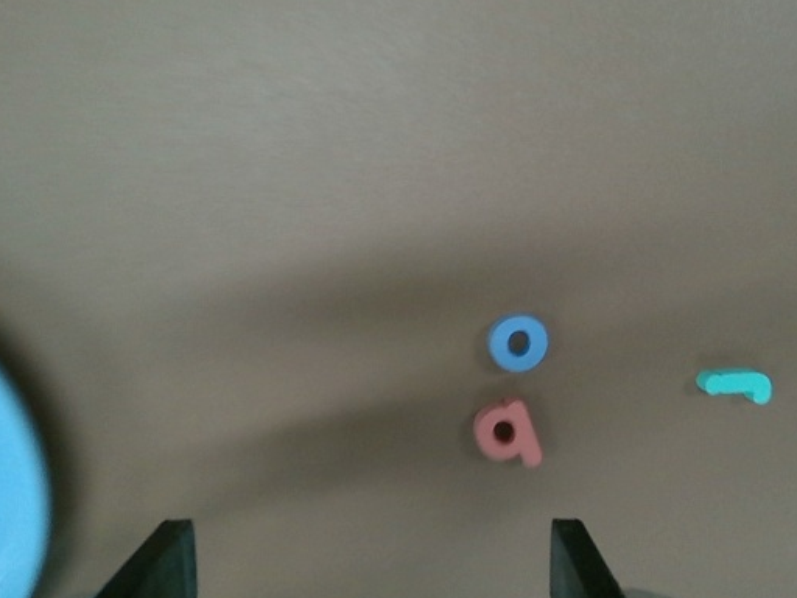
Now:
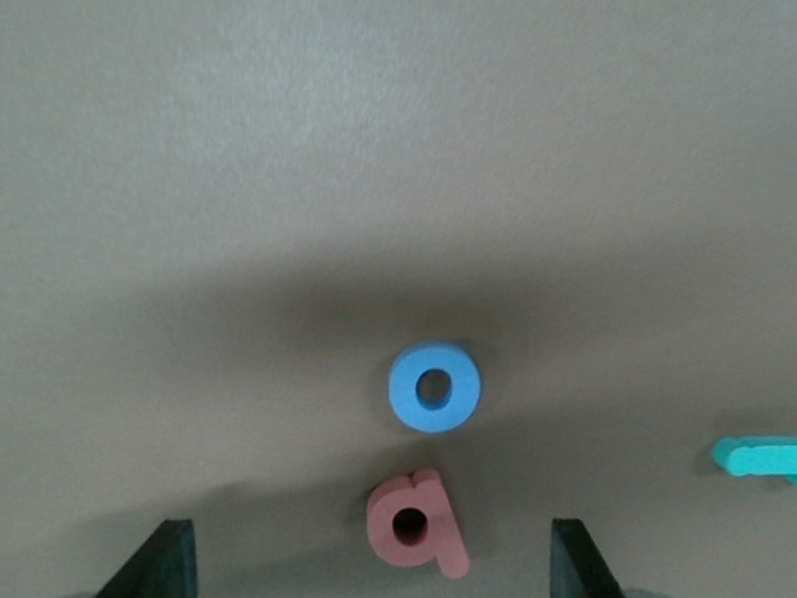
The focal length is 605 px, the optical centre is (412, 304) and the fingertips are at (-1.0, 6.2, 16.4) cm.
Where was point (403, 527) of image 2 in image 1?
[499, 434]
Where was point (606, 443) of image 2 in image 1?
[628, 375]
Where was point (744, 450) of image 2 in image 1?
[717, 378]
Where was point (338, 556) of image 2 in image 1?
[456, 454]
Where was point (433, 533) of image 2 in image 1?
[519, 437]
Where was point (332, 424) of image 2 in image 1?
[450, 369]
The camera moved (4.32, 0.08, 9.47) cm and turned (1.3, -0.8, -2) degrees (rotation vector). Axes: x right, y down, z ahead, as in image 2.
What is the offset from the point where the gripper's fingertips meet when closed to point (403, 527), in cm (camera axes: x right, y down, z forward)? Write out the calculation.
Same point in image 1: (499, 434)
Lens distortion: small
Corrected for the turn = (499, 434) rotated by (-1.3, 0.8, 2) degrees = (503, 452)
Disparity in x = 503 - 403 = 100 px
Pixels from centre = 503 - 412 = 91 px
Depth = (focal length · move right - pixels from centre · move ahead) / disparity = (605 · 4.32 - 91 · 9.47) / 100 = (2613.6 - 861.77) / 100 = 1751.83 / 100 = 17.5 cm
Right of the camera = (x - centre x) · depth / focal length = (403 - 412) · 17.5 / 605 = -0.3 cm
Down from the camera = (y - centre y) · depth / focal length = (527 - 304) · 17.5 / 605 = 6.5 cm
Offset = (right, down, depth) - fingertips = (-0.3, 6.5, 17.5) - (-1.0, 6.2, 16.4) = (0.7, 0.3, 1.1) cm
Between the fingers? maybe
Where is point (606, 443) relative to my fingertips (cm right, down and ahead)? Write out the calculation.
Same point in image 1: (628, 375)
Lens distortion: small
Corrected for the turn = (628, 375) rotated by (-1.3, 0.8, 2) degrees = (635, 397)
Disparity in y = 397 - 443 = -46 px
Pixels from centre = 397 - 304 = 93 px
Depth = (focal length · move down - pixels from centre · move ahead) / disparity = (605 · 0.08 - 93 · 9.47) / (-46) = (48.4 - 880.71) / (-46) = -832.31 / (-46) = 18.1 cm
Right of the camera = (x - centre x) · depth / focal length = (606 - 412) · 18.1 / 605 = 5.8 cm
Down from the camera = (y - centre y) · depth / focal length = (443 - 304) · 18.1 / 605 = 4.2 cm
Offset = (right, down, depth) - fingertips = (5.8, 4.2, 18.1) - (-1.0, 6.2, 16.4) = (6.8, -2.0, 1.7) cm
Between the fingers? no
